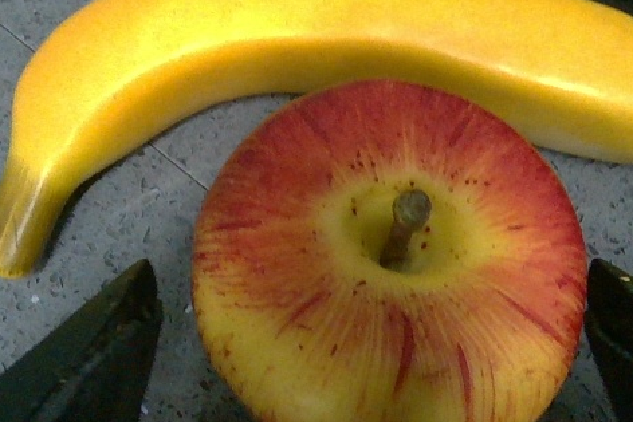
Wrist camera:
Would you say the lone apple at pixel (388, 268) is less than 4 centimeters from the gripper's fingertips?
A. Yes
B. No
A
